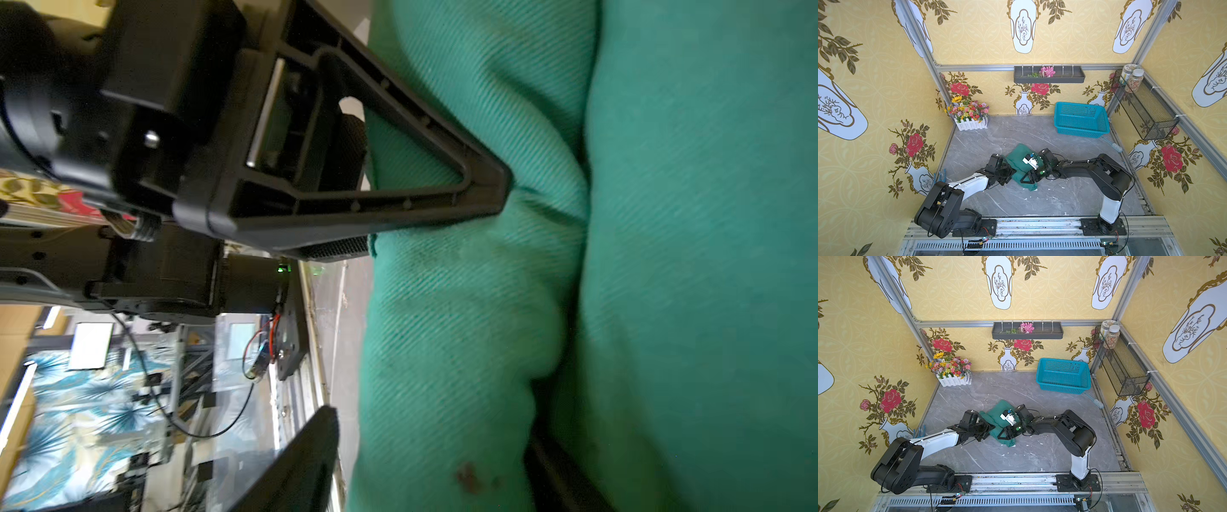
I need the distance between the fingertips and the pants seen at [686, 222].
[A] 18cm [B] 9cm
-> B
